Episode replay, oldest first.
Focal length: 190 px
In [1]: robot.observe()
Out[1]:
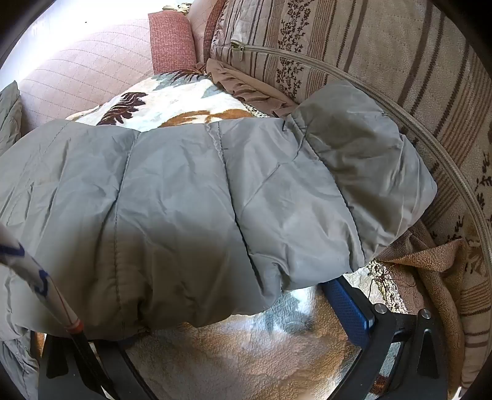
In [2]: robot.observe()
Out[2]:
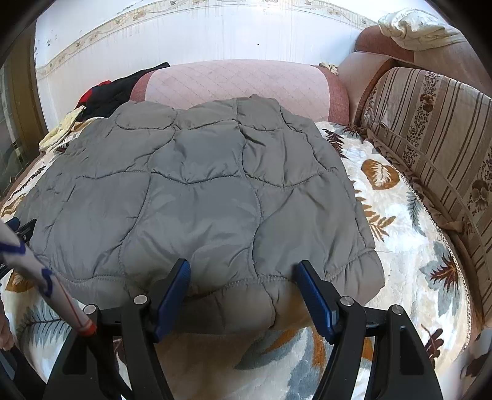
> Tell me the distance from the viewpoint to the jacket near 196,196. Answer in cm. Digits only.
14.8
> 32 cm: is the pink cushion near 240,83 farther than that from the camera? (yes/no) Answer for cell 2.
yes
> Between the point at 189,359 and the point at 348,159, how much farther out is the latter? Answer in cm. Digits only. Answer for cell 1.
3.1
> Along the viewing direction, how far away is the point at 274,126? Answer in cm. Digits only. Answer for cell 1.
14.6
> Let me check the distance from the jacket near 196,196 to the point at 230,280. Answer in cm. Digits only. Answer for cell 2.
7.1
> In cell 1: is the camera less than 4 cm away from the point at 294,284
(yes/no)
no
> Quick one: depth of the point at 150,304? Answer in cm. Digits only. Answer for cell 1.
6.8
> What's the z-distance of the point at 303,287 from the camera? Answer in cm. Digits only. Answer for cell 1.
8.8
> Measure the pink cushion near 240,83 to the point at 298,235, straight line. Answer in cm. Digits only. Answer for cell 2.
55.1
